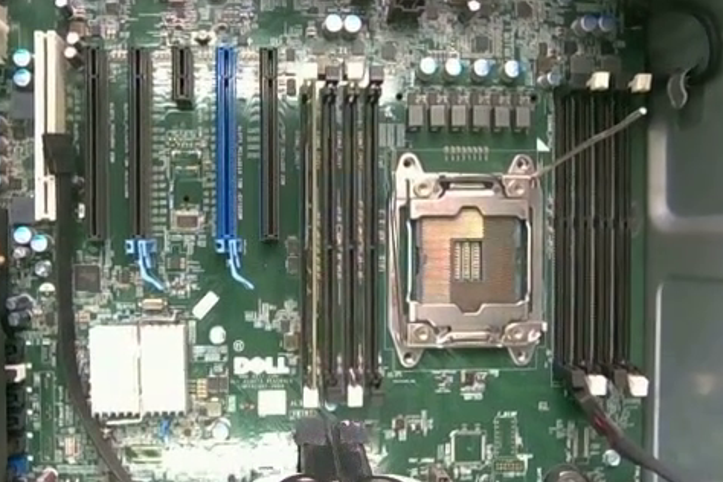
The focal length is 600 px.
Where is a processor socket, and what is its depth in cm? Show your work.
Position in the image: (465, 231)
Edge pixels: (467, 174), (467, 348)
Size in pixels = 348 - 174 = 174 px
Physical size: about 8.3 cm
Depth = focal length * physical size / size in pixels = 600 * 8.3 / 174 = 28.6 cm
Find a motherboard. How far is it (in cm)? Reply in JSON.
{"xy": [327, 223], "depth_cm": 28.7}
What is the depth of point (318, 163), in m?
0.285
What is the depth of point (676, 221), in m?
0.279
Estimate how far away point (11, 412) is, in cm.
27.9
